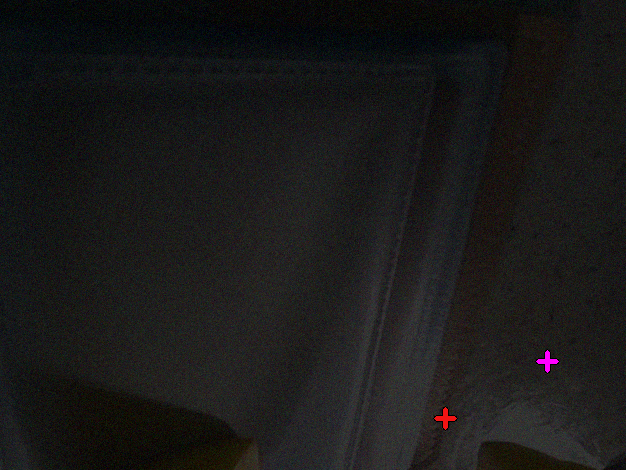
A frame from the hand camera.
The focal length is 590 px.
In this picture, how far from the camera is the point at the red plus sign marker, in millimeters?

146

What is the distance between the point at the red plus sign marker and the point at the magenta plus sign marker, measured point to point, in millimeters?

36

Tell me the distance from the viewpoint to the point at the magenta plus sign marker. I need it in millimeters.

159

